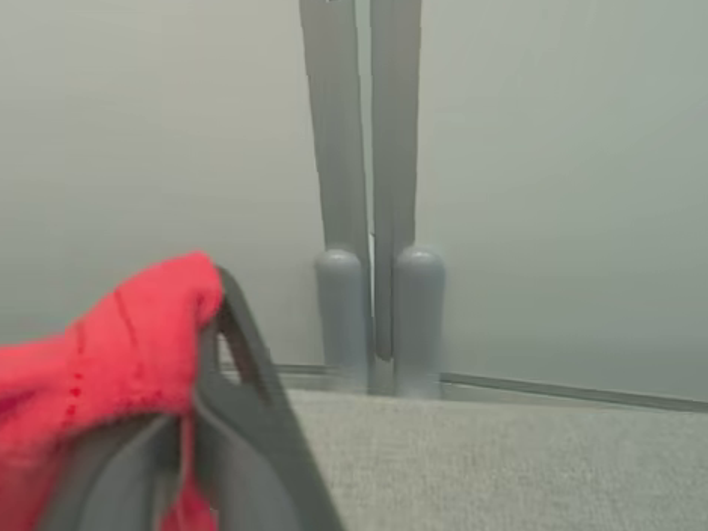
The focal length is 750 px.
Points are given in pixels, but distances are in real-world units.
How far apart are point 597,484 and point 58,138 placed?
17.85 inches

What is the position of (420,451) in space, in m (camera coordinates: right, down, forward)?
(0.030, 0.089, 0.379)

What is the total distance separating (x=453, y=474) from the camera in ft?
1.207

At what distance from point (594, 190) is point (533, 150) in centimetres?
5.9

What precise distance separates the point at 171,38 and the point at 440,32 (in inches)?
7.25

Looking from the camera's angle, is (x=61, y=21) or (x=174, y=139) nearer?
(x=61, y=21)

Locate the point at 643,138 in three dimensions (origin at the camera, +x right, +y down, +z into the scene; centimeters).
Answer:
(19.4, -8.9, 57.2)

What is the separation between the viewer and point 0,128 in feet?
1.890

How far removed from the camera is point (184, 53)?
0.528 metres

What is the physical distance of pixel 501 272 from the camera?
667 mm

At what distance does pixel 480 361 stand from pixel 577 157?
0.235 metres

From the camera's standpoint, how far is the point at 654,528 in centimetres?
35.0

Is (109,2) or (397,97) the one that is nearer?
(109,2)

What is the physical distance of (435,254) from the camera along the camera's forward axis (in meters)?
0.655

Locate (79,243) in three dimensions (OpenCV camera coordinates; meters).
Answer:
(-0.253, -0.019, 0.665)

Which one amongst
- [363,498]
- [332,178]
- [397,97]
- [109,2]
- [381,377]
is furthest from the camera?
[381,377]

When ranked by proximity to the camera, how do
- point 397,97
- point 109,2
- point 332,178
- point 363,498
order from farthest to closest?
1. point 332,178
2. point 397,97
3. point 109,2
4. point 363,498

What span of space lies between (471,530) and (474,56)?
31.7 centimetres

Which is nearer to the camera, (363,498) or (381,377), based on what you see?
(363,498)

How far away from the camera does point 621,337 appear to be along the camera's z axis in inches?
28.11

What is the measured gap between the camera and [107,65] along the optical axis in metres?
0.535

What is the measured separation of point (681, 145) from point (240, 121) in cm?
30.5

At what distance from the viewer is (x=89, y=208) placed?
2.081 feet
